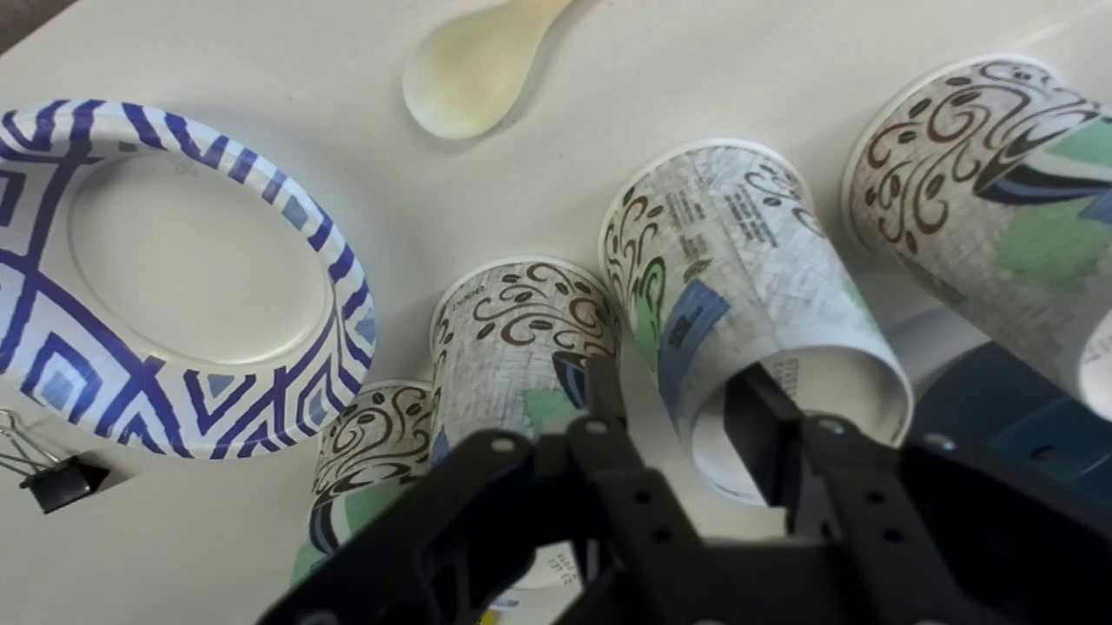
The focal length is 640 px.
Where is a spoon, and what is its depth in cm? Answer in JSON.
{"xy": [465, 75], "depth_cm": 21.6}
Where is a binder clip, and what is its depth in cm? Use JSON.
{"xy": [59, 480], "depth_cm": 31.4}
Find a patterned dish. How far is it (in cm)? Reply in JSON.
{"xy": [195, 406], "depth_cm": 27.8}
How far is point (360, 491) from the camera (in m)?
0.259
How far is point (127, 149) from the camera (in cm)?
21.8
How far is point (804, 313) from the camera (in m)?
0.165
